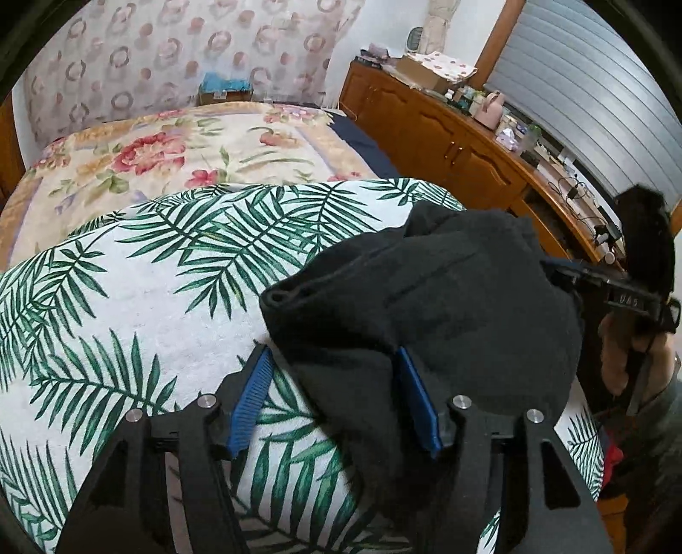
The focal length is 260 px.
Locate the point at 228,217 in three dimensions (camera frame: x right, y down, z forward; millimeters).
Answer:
(-73, -48, 166)

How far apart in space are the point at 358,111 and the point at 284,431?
6.402 ft

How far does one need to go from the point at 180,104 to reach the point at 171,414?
1873 mm

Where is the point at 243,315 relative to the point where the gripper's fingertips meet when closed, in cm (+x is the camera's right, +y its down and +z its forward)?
(-4.8, -2.0, 0.3)

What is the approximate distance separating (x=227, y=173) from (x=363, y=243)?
59.2cm

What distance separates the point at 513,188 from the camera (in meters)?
0.87

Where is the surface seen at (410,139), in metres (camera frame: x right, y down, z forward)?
(0.422, -0.827, 1.262)

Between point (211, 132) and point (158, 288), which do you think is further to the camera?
point (211, 132)

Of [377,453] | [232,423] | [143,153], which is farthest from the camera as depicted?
[143,153]

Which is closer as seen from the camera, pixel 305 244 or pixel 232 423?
pixel 232 423

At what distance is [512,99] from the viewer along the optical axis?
988 millimetres

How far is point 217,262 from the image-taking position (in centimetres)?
14.6

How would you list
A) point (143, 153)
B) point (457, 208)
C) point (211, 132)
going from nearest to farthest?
point (457, 208) < point (143, 153) < point (211, 132)

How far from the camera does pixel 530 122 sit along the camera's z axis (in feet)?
3.17

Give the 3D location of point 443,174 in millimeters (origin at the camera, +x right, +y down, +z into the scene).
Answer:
(545, -567, 1153)

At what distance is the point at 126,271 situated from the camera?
0.12 m

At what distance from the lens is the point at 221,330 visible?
12.6cm

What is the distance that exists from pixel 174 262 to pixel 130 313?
0.04m

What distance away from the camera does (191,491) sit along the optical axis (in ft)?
0.13

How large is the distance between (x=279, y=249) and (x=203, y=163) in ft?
2.01

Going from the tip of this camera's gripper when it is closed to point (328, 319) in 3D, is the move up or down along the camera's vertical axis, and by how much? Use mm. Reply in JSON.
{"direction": "up", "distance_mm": 21}

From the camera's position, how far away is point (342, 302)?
110 millimetres

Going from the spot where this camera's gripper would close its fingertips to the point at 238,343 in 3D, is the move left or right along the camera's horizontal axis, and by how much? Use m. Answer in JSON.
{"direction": "left", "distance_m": 0.048}

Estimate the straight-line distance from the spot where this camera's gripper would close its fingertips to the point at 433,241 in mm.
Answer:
80

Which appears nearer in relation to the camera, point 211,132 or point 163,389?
point 163,389

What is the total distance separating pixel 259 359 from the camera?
10.3cm

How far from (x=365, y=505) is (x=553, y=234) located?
114.0cm
